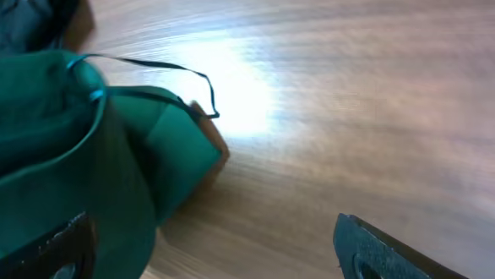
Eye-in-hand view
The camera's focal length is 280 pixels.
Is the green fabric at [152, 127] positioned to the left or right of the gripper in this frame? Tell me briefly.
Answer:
Should be left.
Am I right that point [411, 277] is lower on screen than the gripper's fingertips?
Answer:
Yes.
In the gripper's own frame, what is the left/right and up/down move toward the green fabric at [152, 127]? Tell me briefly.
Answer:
Move 9.0 cm left and 7.5 cm down.
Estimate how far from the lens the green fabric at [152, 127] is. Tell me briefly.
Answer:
Roughly 34.8 cm.
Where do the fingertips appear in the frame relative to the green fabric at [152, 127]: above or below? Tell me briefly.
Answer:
In the frame, the fingertips are below the green fabric at [152, 127].
